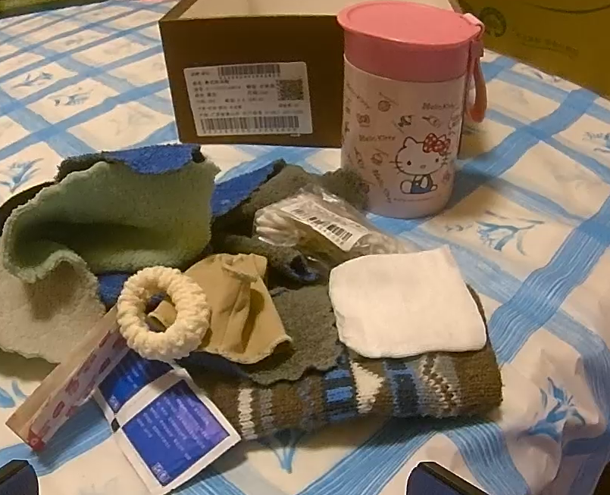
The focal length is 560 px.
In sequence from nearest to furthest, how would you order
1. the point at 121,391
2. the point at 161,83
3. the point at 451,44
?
the point at 121,391, the point at 451,44, the point at 161,83

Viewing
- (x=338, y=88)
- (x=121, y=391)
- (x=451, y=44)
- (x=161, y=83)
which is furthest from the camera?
(x=161, y=83)

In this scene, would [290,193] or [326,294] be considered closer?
[326,294]

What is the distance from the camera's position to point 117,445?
0.260 meters

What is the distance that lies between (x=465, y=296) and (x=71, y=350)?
21.4 cm

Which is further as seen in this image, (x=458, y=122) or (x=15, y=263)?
(x=458, y=122)

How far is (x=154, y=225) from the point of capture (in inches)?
12.18

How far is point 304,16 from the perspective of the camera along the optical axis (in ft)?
1.346

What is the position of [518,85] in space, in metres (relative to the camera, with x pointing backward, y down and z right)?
(-0.605, -0.191, 0.249)

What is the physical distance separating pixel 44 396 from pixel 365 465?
15.8cm

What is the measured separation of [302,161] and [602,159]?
287 millimetres

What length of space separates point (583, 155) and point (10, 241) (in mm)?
482

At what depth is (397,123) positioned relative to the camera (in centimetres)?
36.4

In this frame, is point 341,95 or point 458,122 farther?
point 341,95

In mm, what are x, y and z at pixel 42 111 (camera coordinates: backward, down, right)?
(-580, -162, -288)

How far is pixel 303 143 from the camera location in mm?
480

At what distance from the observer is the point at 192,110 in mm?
472

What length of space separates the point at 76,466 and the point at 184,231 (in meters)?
0.141

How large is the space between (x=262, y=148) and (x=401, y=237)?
0.160 m

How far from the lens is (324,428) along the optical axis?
0.887ft

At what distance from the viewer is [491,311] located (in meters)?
0.331

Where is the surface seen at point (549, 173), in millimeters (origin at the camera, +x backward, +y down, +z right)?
(-458, -69, 212)

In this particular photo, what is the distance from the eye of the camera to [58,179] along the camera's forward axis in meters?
0.289
